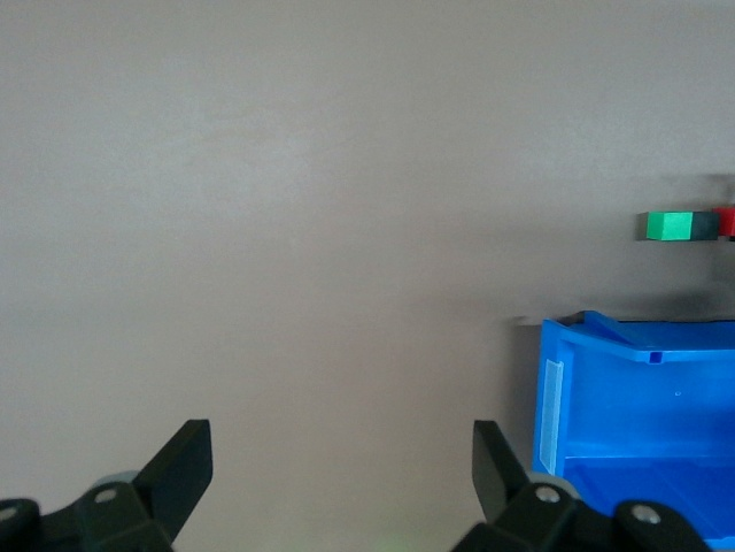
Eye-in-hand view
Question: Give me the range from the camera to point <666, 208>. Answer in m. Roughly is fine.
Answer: 0.58 metres

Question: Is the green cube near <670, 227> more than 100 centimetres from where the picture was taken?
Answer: no

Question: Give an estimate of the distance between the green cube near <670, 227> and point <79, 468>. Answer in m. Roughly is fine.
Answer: 0.90 metres

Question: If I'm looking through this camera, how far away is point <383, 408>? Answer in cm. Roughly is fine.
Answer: 64 centimetres

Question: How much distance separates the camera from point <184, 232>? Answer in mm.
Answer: 600 millimetres

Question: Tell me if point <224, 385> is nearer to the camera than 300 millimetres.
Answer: no

